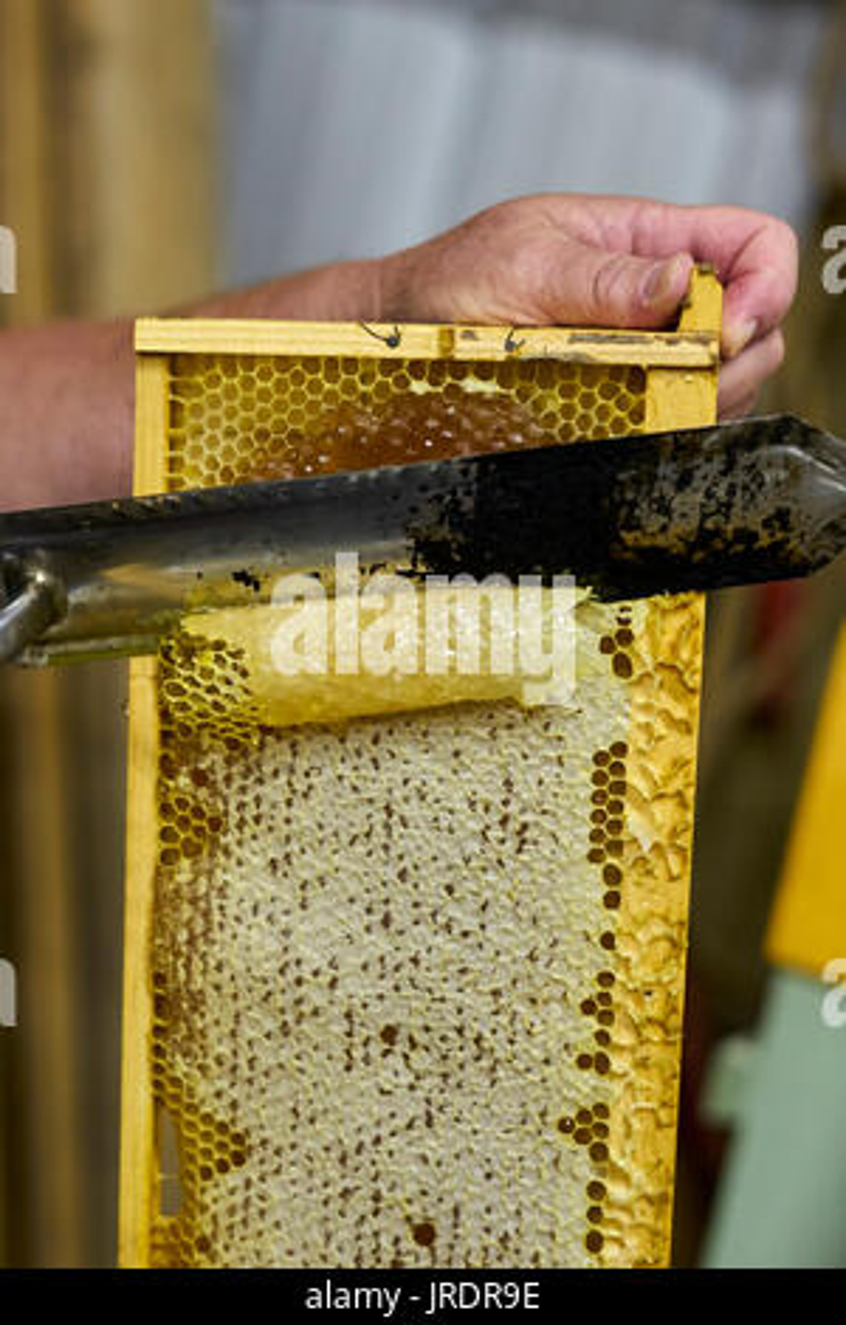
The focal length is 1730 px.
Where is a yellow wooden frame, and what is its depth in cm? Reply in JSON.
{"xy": [664, 410], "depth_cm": 44.7}
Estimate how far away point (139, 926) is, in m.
0.484
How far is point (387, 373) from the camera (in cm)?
46.3
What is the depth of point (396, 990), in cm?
48.2
